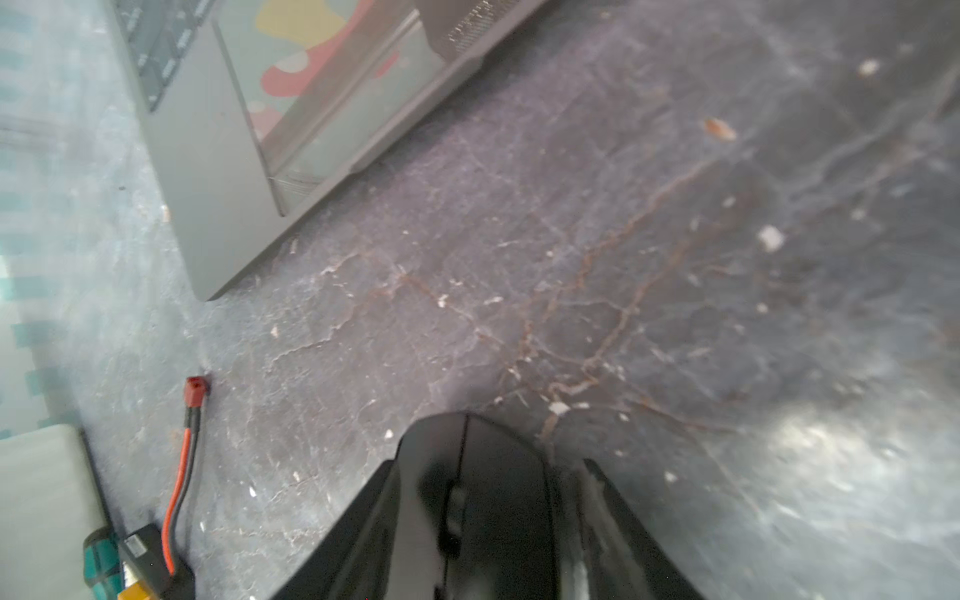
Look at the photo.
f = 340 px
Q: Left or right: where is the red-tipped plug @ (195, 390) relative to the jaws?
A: left
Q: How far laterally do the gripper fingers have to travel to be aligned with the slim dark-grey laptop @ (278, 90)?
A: left by 8.3 cm
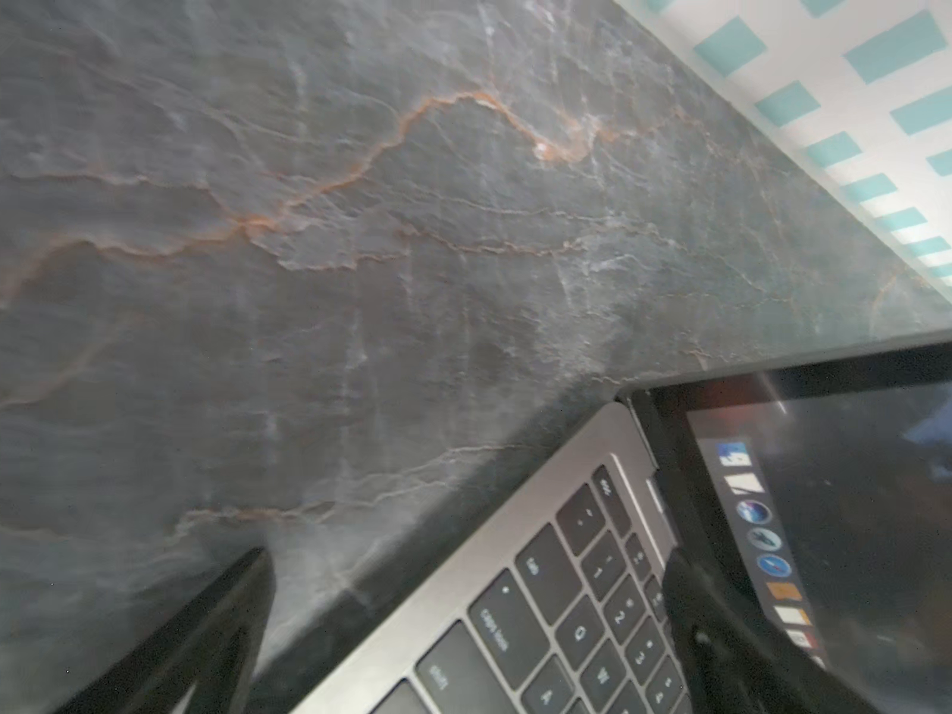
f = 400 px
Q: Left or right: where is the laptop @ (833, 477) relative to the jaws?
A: right
